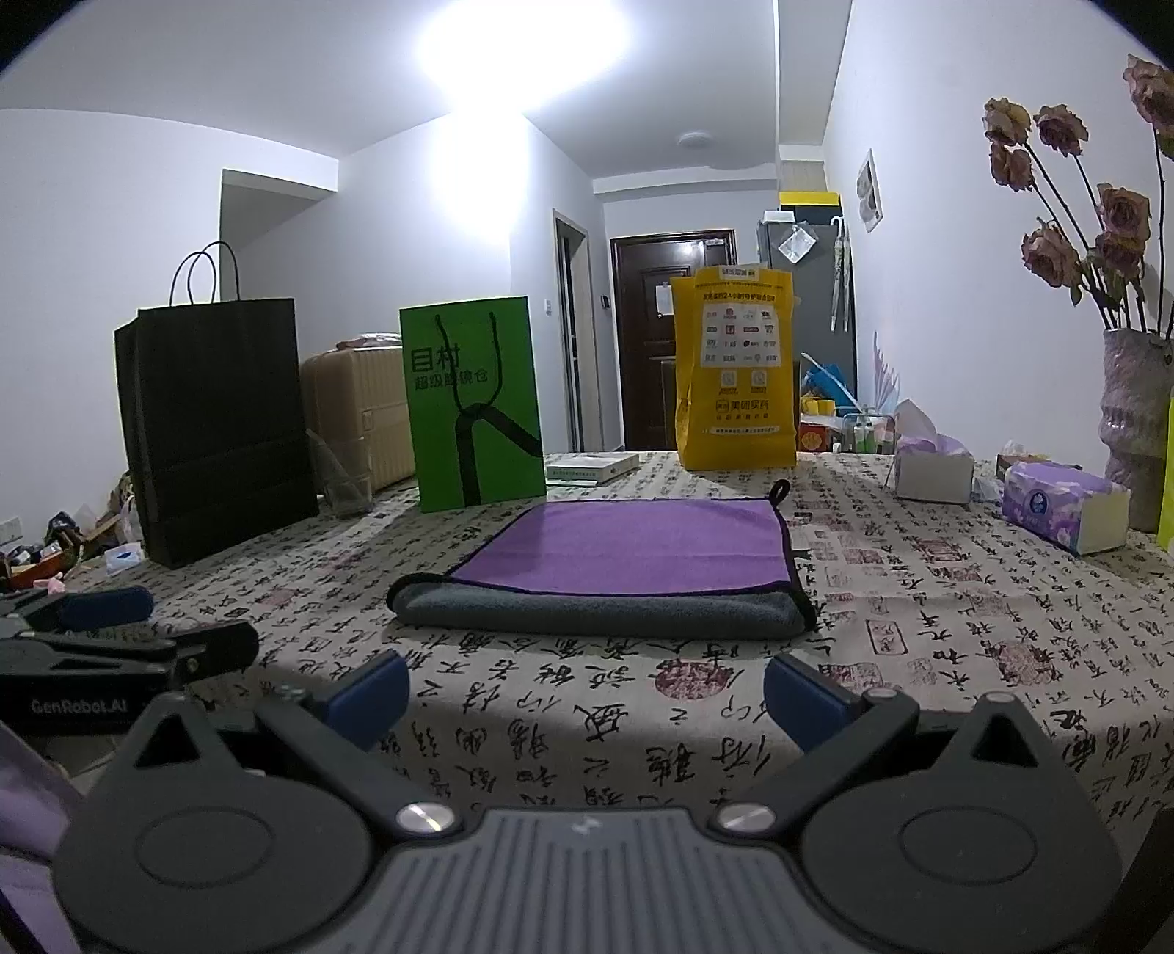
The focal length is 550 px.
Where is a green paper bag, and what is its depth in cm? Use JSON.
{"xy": [467, 352], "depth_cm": 66.2}
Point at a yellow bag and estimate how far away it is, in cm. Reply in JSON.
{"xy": [735, 398], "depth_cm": 76.4}
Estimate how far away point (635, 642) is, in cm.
33.6
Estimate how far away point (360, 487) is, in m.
0.722
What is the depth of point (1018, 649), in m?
0.261
